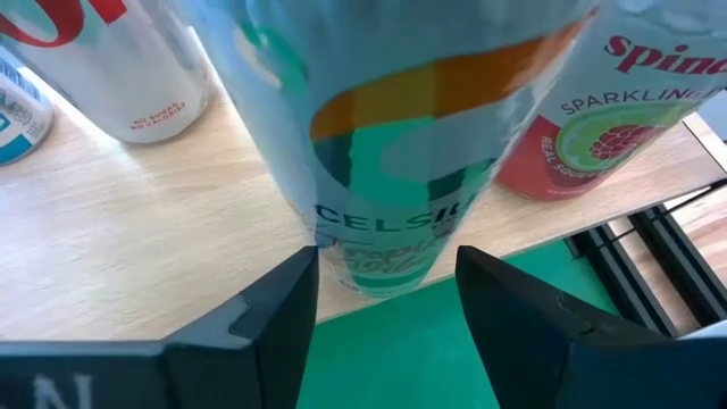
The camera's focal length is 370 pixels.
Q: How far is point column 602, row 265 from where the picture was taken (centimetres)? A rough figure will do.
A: 30 cm.
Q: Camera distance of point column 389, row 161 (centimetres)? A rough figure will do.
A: 6 cm.
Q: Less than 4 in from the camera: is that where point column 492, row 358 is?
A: Yes.
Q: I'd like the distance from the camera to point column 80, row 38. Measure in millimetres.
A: 131 mm.
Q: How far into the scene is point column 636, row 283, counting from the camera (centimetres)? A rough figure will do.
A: 29 cm.
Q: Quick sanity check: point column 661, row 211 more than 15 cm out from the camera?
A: Yes.
